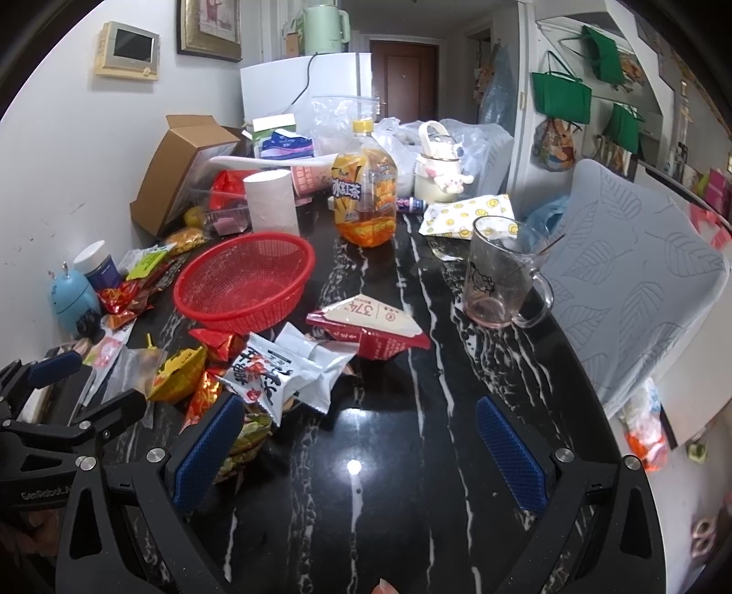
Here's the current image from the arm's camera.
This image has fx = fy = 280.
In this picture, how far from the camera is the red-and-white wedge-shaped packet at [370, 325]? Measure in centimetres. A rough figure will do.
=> I'd say 23 centimetres.
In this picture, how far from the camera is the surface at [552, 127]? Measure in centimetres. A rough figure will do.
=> I'd say 125 centimetres.
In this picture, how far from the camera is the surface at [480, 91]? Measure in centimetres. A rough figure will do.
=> I'd say 161 centimetres.
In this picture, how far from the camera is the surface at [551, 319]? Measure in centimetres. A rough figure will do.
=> I'd say 31 centimetres.
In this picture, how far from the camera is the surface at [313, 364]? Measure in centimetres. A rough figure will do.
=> I'd say 21 centimetres.
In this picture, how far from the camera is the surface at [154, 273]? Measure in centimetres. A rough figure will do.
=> I'd say 40 centimetres.
